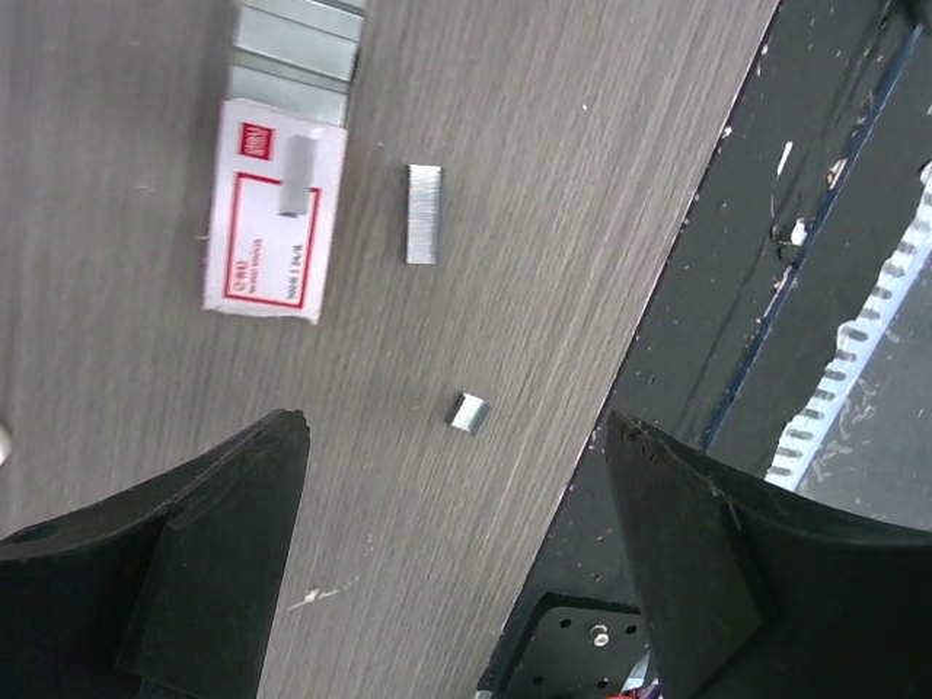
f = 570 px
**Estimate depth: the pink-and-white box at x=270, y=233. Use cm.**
19.0

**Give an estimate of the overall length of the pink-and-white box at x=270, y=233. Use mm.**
67

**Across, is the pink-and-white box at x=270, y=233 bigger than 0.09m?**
no

